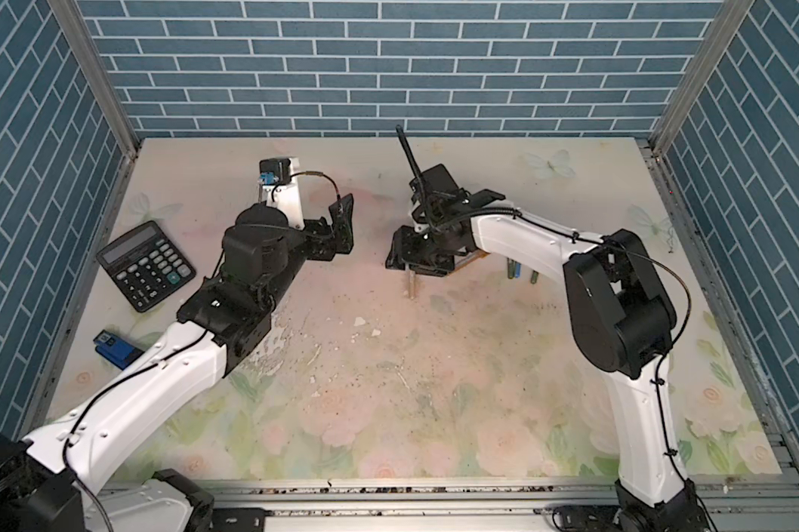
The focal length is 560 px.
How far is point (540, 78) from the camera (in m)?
1.15
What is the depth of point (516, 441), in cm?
83.9
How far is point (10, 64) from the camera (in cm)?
86.6
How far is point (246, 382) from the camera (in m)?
0.90
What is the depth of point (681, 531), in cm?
69.7
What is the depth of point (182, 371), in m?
0.52
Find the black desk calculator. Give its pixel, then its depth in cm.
(149, 270), 100.4 cm
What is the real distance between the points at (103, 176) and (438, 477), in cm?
88.1
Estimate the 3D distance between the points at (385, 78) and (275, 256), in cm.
63.1
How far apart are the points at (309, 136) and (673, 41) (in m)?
0.77
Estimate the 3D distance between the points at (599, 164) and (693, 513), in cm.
72.6
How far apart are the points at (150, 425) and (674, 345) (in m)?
0.53
